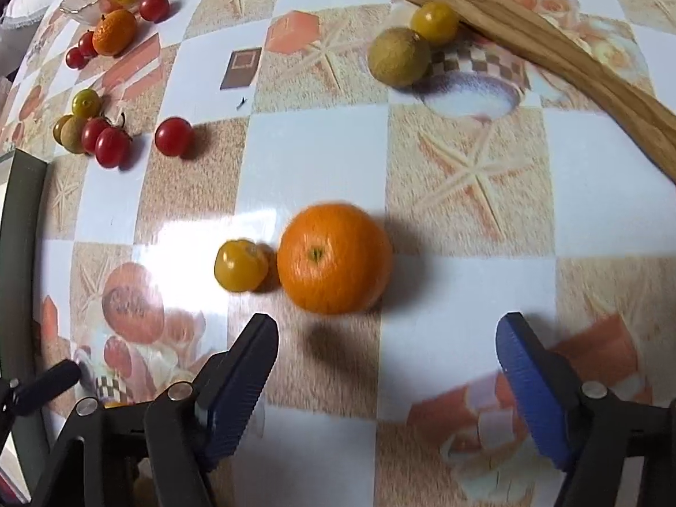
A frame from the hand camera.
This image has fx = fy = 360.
<question>Could the robot's hand less easily wrap fully around the tangerine near x=335, y=253 than around the red tomato near x=175, y=134?
A) no B) yes</question>
<answer>B</answer>
<question>From the camera's view, which side of the tangerine near x=335, y=253 should I push, right or left, to slide it toward the red tomato near x=175, y=134?
A) right B) left</question>
<answer>A</answer>
<question>Is pulling the tangerine near x=335, y=253 to the left in the photo a way to move it away from the red tomato near x=175, y=134?
A) no B) yes</question>
<answer>A</answer>
<question>A scanner reads this picture one horizontal line at a time, beginning with the bottom line. Which of the red tomato near x=175, y=134 or the yellow tomato near x=242, y=264 does it reach first?
A) the red tomato B) the yellow tomato</question>
<answer>B</answer>
<question>Should the robot plan a narrower path for the yellow tomato near x=242, y=264 than for the tangerine near x=335, y=253?
A) yes B) no</question>
<answer>A</answer>
